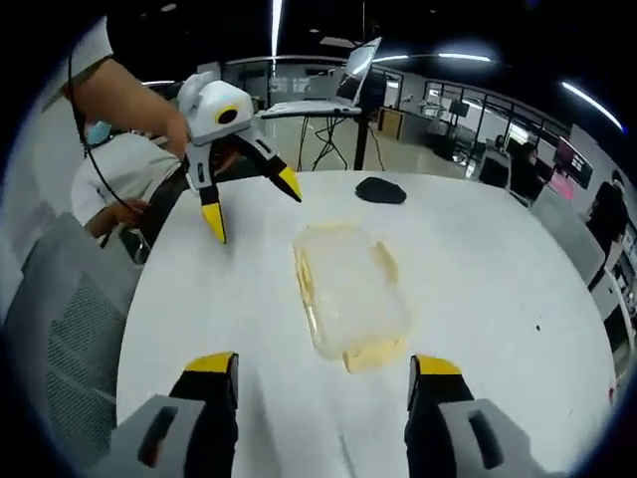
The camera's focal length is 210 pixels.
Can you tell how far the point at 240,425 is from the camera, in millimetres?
approx. 125 millimetres
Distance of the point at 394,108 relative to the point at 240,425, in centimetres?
approx. 596.9 centimetres
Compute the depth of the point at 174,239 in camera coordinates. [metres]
approx. 0.286 metres
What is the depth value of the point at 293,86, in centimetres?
approx. 398.1 centimetres
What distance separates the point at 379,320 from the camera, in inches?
approx. 8.3 inches
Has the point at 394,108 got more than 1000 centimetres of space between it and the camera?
no
